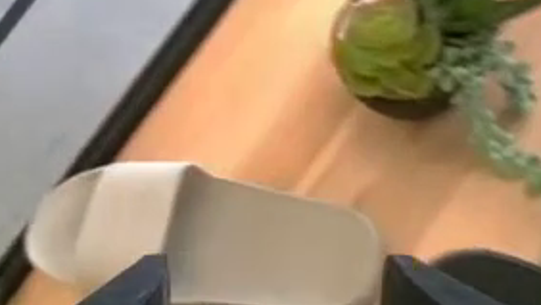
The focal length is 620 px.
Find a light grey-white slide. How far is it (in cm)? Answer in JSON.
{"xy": [277, 254], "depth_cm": 42.2}
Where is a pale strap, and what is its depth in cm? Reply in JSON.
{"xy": [127, 217], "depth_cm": 42.8}
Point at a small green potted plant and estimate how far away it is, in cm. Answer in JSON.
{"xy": [424, 56], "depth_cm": 37.8}
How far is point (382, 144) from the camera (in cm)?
44.8
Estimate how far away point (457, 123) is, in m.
0.435
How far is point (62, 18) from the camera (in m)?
1.877
